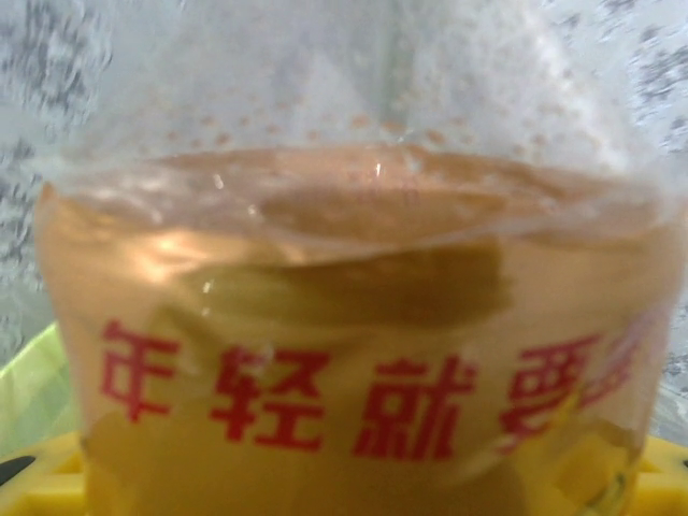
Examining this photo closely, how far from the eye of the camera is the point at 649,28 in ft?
1.176

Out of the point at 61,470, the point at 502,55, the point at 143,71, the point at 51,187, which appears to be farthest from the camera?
the point at 502,55

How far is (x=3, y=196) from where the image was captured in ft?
0.695

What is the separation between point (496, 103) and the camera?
0.438 metres

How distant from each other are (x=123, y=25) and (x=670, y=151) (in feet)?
1.532

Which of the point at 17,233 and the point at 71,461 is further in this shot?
the point at 17,233

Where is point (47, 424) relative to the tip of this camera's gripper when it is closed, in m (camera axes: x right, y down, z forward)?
(-0.176, 0.061, 0.149)

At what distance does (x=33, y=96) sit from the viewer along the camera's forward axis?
20.6 cm

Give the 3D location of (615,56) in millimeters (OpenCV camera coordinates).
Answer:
(244, -185, 382)

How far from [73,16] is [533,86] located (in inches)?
15.93

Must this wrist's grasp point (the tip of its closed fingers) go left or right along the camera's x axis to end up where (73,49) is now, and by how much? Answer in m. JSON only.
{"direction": "left", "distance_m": 0.142}

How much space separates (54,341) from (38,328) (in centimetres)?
3.4

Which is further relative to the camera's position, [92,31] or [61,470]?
[92,31]

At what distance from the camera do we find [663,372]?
0.547m

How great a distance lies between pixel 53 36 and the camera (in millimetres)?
202

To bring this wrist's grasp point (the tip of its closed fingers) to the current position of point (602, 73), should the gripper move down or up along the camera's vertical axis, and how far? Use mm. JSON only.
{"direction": "up", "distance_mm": 210}

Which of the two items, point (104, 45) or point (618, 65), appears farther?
point (618, 65)

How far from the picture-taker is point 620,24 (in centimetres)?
36.7

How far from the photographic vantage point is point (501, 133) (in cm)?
44.0

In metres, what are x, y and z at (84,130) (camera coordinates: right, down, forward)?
(-0.152, -0.074, 0.240)

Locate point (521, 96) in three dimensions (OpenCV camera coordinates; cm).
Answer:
(18.0, -17.0, 43.8)

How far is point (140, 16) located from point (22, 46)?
6.5cm

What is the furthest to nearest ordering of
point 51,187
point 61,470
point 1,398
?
point 51,187 > point 1,398 > point 61,470

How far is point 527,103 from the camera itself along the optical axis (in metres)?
0.439

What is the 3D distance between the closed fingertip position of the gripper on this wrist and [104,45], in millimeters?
239

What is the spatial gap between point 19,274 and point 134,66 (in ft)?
0.446

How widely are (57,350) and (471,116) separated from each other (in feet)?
1.330
